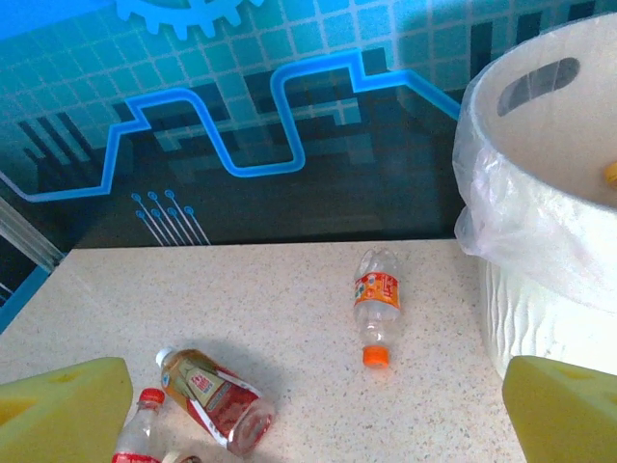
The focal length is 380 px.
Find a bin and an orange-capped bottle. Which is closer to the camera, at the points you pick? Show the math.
Bin: at (549, 222), depth ≈ 20.2 cm
Orange-capped bottle: at (376, 307), depth ≈ 46.5 cm
Depths: 20.2 < 46.5
Closer to the camera: bin
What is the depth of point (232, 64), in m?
0.460
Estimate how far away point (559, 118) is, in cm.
36.0
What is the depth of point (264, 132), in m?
0.522
